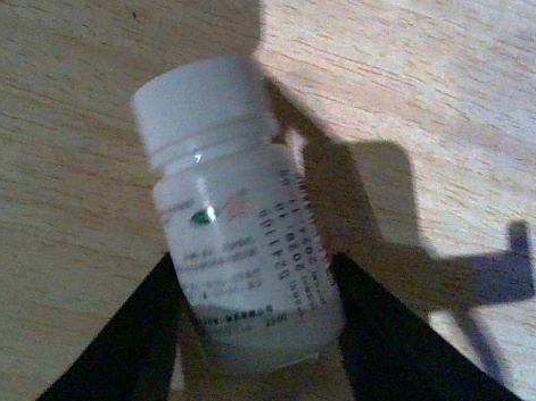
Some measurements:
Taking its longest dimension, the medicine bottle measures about 2.2 in.
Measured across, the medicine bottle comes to 1.1 in.
